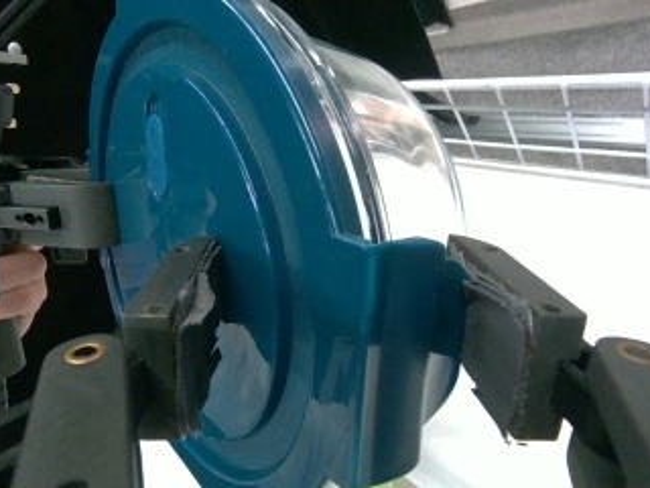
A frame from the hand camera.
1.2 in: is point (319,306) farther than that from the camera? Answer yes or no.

yes

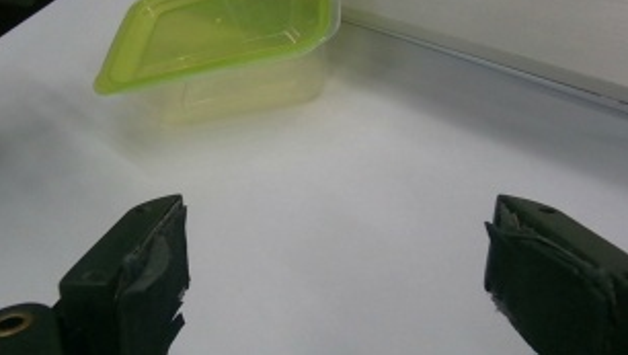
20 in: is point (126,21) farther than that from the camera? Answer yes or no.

no

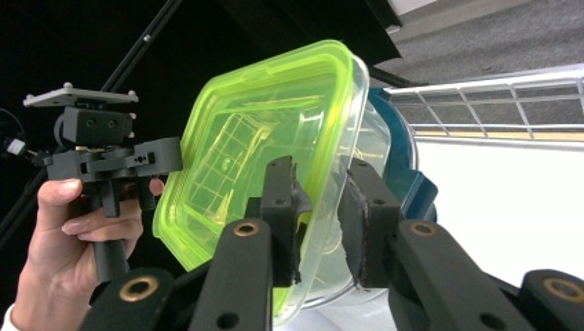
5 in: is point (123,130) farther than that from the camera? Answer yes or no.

yes

